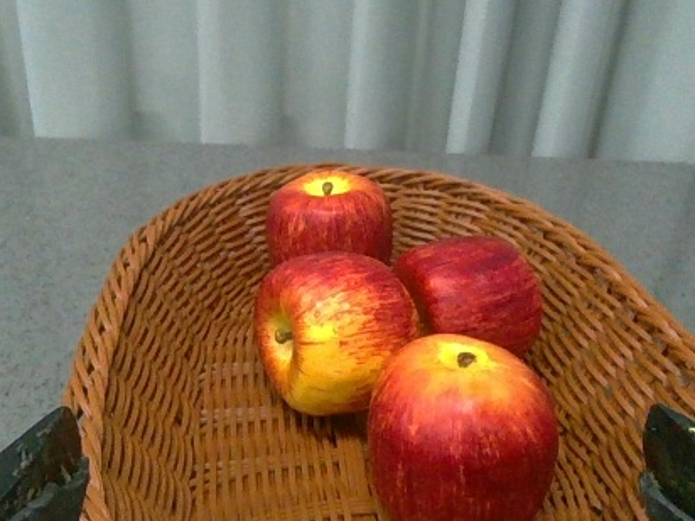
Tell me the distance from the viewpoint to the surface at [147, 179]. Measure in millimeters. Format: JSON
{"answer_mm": 559}
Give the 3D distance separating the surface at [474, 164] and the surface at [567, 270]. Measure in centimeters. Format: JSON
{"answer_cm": 30.5}
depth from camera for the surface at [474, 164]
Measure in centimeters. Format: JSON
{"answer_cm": 64.3}
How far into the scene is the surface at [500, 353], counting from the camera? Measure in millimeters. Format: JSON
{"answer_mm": 247}
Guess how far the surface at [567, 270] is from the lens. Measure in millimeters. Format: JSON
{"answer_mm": 353}
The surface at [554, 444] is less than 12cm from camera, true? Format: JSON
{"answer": false}
